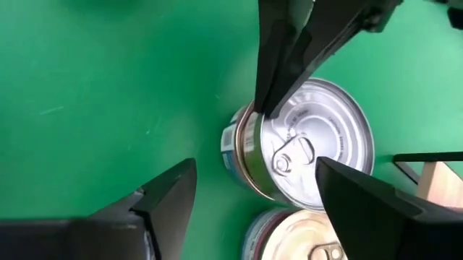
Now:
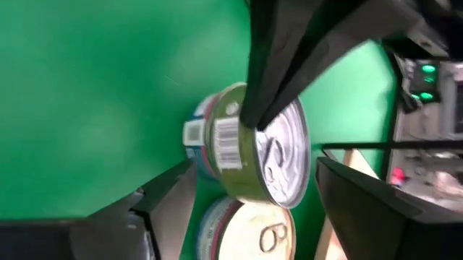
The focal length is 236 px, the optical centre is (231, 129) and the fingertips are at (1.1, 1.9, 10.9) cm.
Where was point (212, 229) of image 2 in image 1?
[254, 240]
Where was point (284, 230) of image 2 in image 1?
[340, 251]
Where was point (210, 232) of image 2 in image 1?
[252, 243]
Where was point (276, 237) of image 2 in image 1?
[329, 258]
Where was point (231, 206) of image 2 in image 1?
[275, 217]
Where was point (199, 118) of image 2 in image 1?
[233, 123]
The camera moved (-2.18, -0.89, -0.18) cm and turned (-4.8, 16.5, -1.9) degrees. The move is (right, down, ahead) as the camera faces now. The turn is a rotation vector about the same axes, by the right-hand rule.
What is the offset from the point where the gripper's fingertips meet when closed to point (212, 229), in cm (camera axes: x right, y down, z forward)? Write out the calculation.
In image 1: (254, 240)
Lens distortion: small
Corrected for the turn = (254, 240) rotated by (4.8, -16.5, 1.9) degrees = (182, 218)
Disparity in x = 182 - 212 = -30 px
Pixels from centre = 182 - 231 = -49 px
Depth = (focal length * move right - pixels from centre * move ahead) / disparity = (236 * (-2.18) - (-49) * (-0.18)) / (-30) = (-514.48 - 8.82) / (-30) = -523.3 / (-30) = 17.4 cm
Right of the camera = (x - centre x) * depth / focal length = (212 - 231) * 17.4 / 236 = -1.4 cm
Down from the camera = (y - centre y) * depth / focal length = (229 - 129) * 17.4 / 236 = 7.4 cm
From the fingertips = (right, down, depth) - fingertips = (-1.4, 7.4, 17.4) - (1.1, 1.9, 10.9) = (-2.5, 5.5, 6.5) cm
Between the fingers? no
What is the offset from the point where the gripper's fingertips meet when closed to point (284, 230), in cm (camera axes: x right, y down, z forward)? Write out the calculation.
In image 1: (340, 251)
Lens distortion: small
Corrected for the turn = (340, 251) rotated by (4.8, -16.5, 1.9) degrees = (260, 221)
Disparity in x = 260 - 284 = -24 px
Pixels from centre = 260 - 231 = 29 px
Depth = (focal length * move right - pixels from centre * move ahead) / disparity = (236 * (-2.18) - 29 * (-0.18)) / (-24) = (-514.48 - (-5.22)) / (-24) = -509.26 / (-24) = 21.2 cm
Right of the camera = (x - centre x) * depth / focal length = (284 - 231) * 21.2 / 236 = 4.8 cm
Down from the camera = (y - centre y) * depth / focal length = (230 - 129) * 21.2 / 236 = 9.1 cm
From the fingertips = (right, down, depth) - fingertips = (4.8, 9.1, 21.2) - (1.1, 1.9, 10.9) = (3.7, 7.2, 10.3) cm
Between the fingers? no
